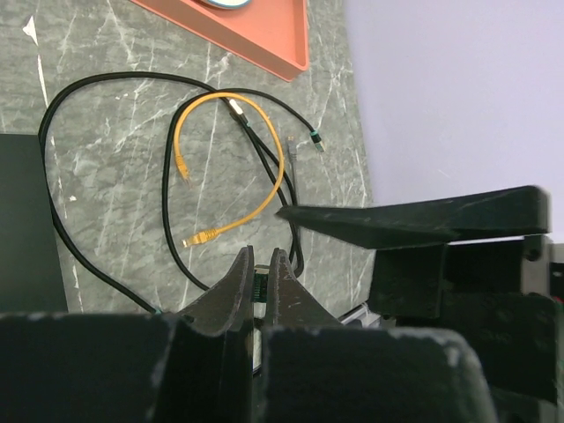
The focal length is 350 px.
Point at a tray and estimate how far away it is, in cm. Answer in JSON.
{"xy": [265, 31], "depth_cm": 53.6}
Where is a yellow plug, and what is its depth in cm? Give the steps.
Pixel: (203, 237)
Opposite edges: (184, 243), (218, 232)
Size in pixels = √((218 - 184)² + (243 - 232)²) = 36 px
Real size ≈ 4.5 cm
Depth = focal length · real size / size in pixels = 350 · 4.5 / 36 = 43.8 cm
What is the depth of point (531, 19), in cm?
56.7
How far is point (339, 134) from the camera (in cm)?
68.9
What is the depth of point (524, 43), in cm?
57.7
